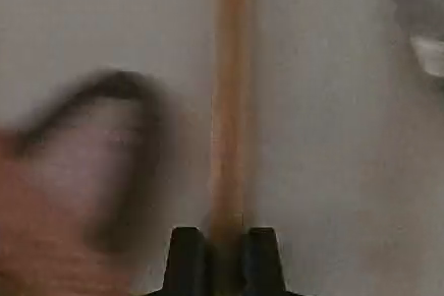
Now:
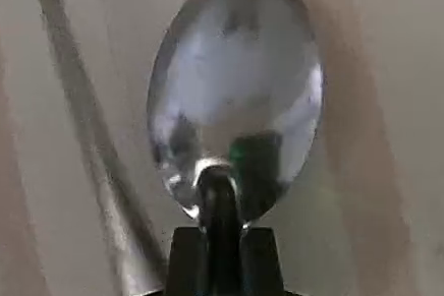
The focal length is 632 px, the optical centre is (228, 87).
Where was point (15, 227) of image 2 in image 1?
out of view
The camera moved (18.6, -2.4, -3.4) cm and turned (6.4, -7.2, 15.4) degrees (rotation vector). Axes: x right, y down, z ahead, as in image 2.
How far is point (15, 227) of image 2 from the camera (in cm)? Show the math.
In image 1: out of view, so can't triangulate
Estimated depth: about 14.0 cm
